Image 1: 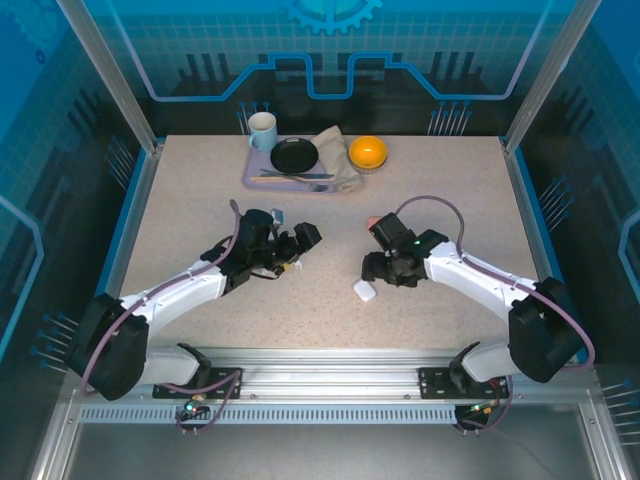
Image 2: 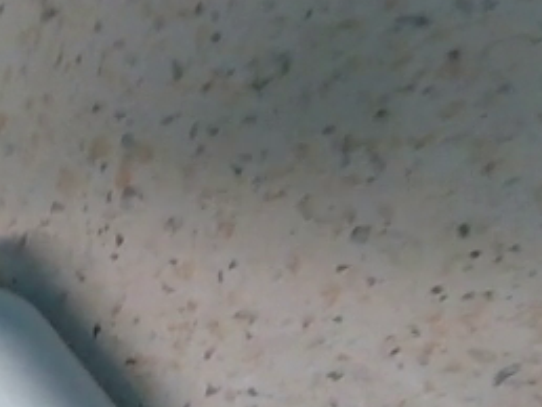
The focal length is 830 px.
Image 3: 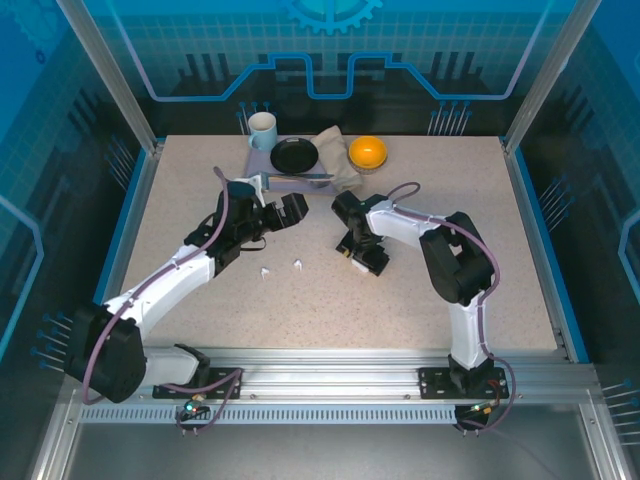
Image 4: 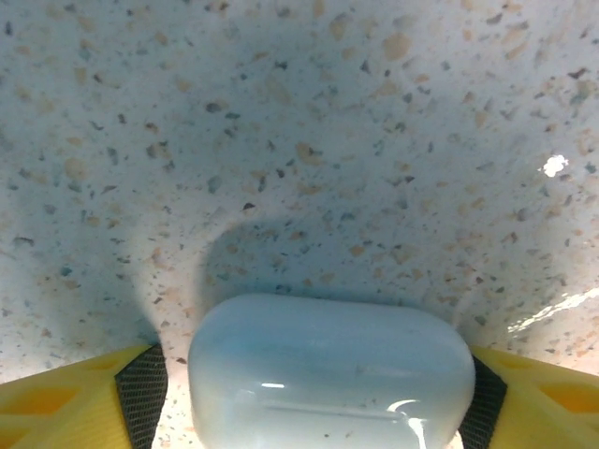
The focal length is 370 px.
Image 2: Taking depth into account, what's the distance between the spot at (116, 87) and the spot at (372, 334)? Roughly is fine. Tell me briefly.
Somewhere around 7cm.
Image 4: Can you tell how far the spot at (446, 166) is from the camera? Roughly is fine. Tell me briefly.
Its depth is about 7cm.
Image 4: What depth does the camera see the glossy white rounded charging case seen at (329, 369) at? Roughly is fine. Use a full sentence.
The camera is 7cm from the glossy white rounded charging case seen at (329, 369).
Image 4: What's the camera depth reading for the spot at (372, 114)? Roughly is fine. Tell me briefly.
Depth: 7cm.
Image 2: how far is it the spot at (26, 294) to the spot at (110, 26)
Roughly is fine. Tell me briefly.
About 5cm, straight-line.
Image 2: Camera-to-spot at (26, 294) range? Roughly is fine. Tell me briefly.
Estimated at 16cm.
